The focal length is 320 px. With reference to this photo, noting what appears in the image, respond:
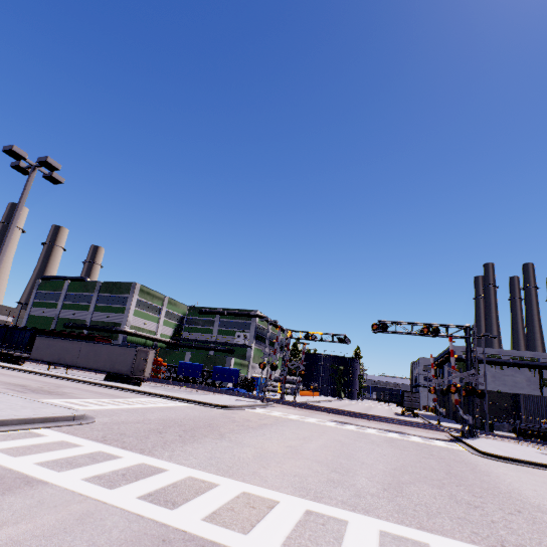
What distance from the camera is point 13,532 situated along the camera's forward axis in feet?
13.1

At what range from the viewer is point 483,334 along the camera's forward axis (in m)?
34.1

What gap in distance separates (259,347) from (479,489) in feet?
183

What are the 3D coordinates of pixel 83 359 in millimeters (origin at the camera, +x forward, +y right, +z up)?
(32301, -19755, -9152)

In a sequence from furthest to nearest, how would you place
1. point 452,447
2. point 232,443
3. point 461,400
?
point 461,400
point 452,447
point 232,443

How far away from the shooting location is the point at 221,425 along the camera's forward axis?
1502cm

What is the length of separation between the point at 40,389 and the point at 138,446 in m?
14.0

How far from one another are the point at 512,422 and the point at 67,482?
121ft

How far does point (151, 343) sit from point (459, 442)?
49.9 meters

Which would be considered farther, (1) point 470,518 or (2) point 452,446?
(2) point 452,446

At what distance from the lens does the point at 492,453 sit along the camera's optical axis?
1701 centimetres

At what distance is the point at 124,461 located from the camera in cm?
763

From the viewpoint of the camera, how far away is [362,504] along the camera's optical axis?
23.3ft

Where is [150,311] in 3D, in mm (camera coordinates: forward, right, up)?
(57300, -22484, -7257)

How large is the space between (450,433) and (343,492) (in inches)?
908

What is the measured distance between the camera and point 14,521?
14.0 feet

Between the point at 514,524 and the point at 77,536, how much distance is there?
9057 millimetres

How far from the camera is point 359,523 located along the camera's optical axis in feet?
19.7

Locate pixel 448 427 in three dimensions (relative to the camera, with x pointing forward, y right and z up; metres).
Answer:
(30.50, 16.65, -14.95)

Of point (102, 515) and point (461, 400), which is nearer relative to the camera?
point (102, 515)

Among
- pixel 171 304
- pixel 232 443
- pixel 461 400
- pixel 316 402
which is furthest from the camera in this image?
pixel 171 304

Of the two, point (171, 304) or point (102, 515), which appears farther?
point (171, 304)

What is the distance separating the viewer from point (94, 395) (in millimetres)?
19402
